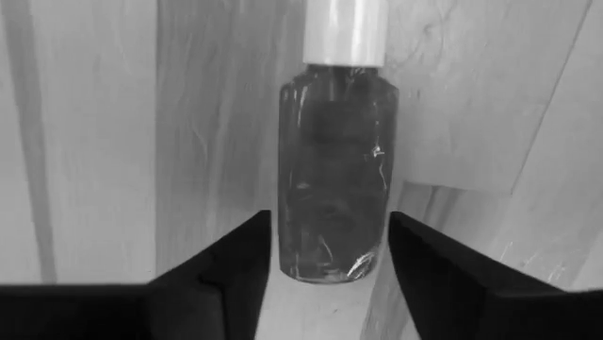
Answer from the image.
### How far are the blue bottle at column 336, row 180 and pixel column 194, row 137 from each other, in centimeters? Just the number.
5.1

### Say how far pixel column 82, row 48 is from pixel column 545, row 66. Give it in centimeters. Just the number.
15.0

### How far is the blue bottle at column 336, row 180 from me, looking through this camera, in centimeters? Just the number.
9.1

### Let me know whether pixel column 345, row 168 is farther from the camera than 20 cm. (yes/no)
no

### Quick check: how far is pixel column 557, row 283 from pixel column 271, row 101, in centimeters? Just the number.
14.3

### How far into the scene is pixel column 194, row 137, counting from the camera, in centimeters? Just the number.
10.5

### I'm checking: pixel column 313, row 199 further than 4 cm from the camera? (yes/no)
yes

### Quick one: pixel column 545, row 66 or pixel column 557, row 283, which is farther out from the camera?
pixel column 557, row 283

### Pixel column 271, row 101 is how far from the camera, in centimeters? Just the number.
10.2

